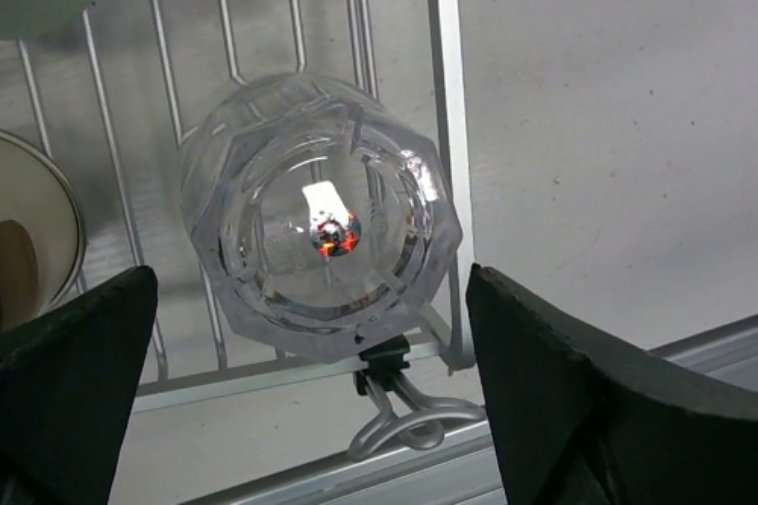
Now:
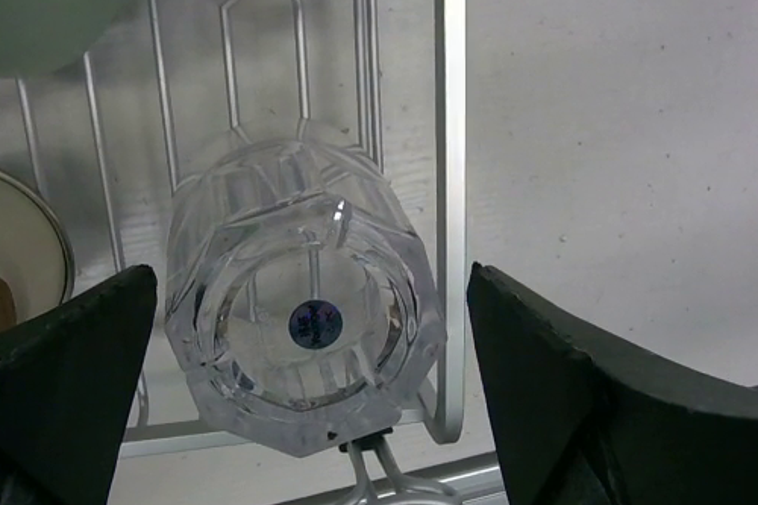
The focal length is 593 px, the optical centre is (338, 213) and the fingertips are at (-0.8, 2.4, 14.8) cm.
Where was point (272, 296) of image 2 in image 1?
[291, 205]
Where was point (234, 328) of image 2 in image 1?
[256, 237]
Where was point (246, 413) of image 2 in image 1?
[273, 325]
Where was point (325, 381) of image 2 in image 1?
[347, 289]
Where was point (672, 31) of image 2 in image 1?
out of view
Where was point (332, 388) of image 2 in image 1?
[354, 296]
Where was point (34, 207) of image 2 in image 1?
[44, 167]
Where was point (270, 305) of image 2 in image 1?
[290, 214]
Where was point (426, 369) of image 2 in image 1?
[440, 281]
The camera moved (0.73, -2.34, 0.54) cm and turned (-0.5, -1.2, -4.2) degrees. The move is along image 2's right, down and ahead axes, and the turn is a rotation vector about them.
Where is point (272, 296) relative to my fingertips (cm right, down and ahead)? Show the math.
In image 1: (291, 205)
Lens distortion: small
Corrected for the turn = (291, 205) rotated by (0.5, 1.2, 4.2) degrees = (304, 197)
Parallax in y = 197 − 296 = -99 px
Pixels from centre = 197 − 213 = -16 px
Depth = (focal length × move down − pixels from centre × move ahead) / parallax = (593 × (-2.34) − (-16) × 0.54) / (-99) = (-1387.62 − (-8.64)) / (-99) = -1378.98 / (-99) = 13.9 cm
Right of the camera = (x − centre x) × depth / focal length = (272 − 338) × 13.9 / 593 = -1.5 cm
Down from the camera = (y − centre y) × depth / focal length = (296 − 213) × 13.9 / 593 = 1.9 cm
Offset = (right, down, depth) − fingertips = (-1.5, 1.9, 13.9) − (-0.8, 2.4, 14.8) = (-0.7, -0.5, -0.9) cm
Would closing now pinch that exact spot? maybe
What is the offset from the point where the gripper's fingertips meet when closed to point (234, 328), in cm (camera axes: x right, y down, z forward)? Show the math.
In image 1: (256, 237)
Lens distortion: small
Corrected for the turn = (256, 237) rotated by (0.5, 1.2, 4.2) degrees = (267, 226)
Parallax in y = 226 − 328 = -102 px
Pixels from centre = 226 − 213 = 13 px
Depth = (focal length × move down − pixels from centre × move ahead) / parallax = (593 × (-2.34) − 13 × 0.54) / (-102) = (-1387.62 − 7.02) / (-102) = -1394.64 / (-102) = 13.7 cm
Right of the camera = (x − centre x) × depth / focal length = (234 − 338) × 13.7 / 593 = -2.4 cm
Down from the camera = (y − centre y) × depth / focal length = (328 − 213) × 13.7 / 593 = 2.7 cm
Offset = (right, down, depth) − fingertips = (-2.4, 2.7, 13.7) − (-0.8, 2.4, 14.8) = (-1.6, 0.3, -1.1) cm
Would closing now pinch that exact spot? yes
